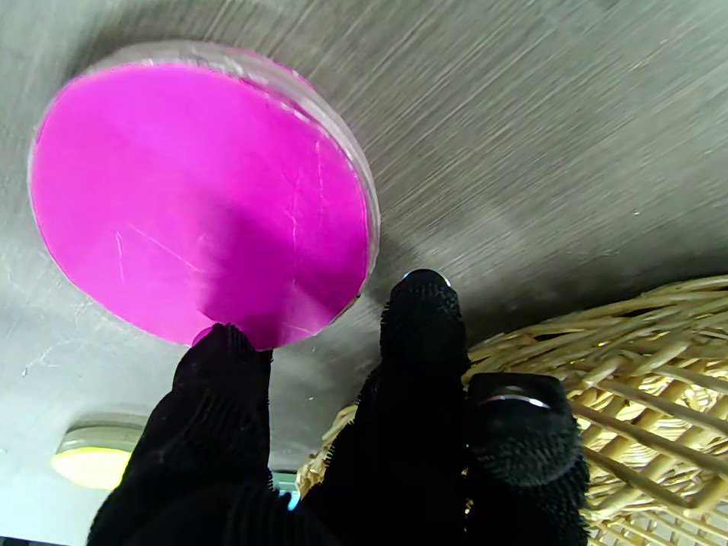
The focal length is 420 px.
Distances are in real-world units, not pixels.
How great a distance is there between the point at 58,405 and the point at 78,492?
0.759 feet

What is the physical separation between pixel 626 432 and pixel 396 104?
0.349 feet

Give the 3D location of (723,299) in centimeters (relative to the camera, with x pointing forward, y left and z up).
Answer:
(14.1, -11.2, -0.9)

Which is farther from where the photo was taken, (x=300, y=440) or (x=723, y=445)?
(x=300, y=440)

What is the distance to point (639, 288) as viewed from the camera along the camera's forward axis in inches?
6.15

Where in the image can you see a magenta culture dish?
(201, 196)

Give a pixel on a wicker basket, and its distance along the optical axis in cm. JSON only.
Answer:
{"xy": [679, 365], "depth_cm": 12.8}

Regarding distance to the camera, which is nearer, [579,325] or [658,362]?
[658,362]

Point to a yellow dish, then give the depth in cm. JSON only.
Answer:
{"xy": [94, 456], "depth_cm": 24.8}

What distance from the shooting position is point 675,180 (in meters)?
0.12

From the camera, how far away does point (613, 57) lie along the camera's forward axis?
97 mm

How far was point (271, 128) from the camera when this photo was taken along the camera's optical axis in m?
0.09

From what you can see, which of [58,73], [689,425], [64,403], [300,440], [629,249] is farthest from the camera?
[300,440]

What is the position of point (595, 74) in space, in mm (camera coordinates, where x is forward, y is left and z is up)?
(100, -51, 44)

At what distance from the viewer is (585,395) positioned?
135mm

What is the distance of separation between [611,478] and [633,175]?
8.1 centimetres

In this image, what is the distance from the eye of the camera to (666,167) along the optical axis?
11.9 cm

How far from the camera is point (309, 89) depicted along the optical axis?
96 millimetres

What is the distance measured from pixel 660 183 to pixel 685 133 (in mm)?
15

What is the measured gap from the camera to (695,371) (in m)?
0.12
